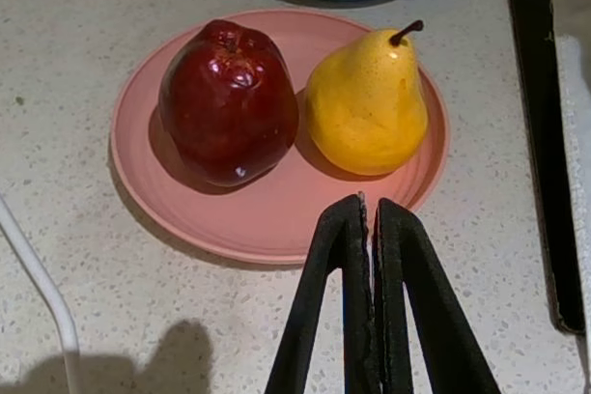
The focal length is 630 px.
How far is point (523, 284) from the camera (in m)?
0.330
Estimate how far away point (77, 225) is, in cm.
34.0
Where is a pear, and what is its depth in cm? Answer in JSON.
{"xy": [365, 106], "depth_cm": 32.4}
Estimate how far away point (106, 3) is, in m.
0.434
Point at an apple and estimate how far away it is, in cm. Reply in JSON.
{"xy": [228, 108], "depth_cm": 30.9}
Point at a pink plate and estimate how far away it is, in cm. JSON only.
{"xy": [249, 222], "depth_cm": 34.0}
